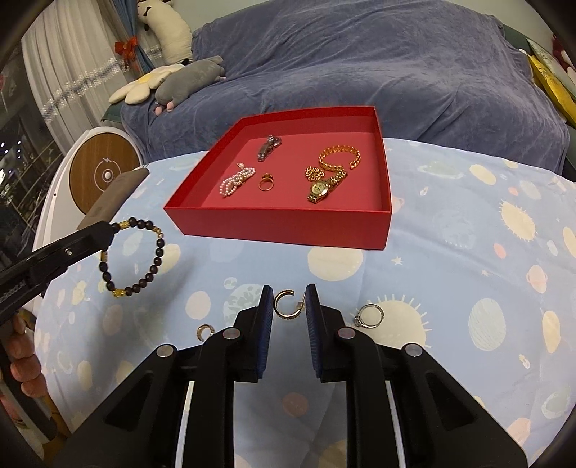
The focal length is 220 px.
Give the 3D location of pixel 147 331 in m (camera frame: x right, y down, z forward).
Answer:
(-0.151, 0.104, 0.186)

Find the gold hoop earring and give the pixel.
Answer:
(287,305)

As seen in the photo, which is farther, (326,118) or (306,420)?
(326,118)

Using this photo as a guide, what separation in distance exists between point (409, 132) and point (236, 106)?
63.5 cm

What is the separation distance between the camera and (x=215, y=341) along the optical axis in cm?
7.3

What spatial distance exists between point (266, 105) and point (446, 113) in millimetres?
640

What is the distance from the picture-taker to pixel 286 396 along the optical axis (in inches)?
5.14

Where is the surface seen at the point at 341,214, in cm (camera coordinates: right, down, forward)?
(4.1, -1.5, 16.7)

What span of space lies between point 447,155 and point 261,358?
1.145ft

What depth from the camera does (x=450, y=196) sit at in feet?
0.68

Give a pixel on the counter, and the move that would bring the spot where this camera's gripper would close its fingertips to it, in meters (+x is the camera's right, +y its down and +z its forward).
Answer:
(450, 252), offset (0.153, -0.019, 0.039)

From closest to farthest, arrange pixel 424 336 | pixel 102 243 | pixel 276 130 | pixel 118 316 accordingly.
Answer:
pixel 102 243
pixel 424 336
pixel 118 316
pixel 276 130

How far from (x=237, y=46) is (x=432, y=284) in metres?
1.50

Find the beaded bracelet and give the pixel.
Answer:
(133, 257)

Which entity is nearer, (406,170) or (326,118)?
(406,170)

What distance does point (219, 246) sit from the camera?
0.782 ft

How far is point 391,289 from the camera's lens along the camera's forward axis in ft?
0.55

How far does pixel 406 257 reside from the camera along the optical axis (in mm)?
180

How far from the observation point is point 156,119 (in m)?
0.90

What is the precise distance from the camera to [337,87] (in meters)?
0.60
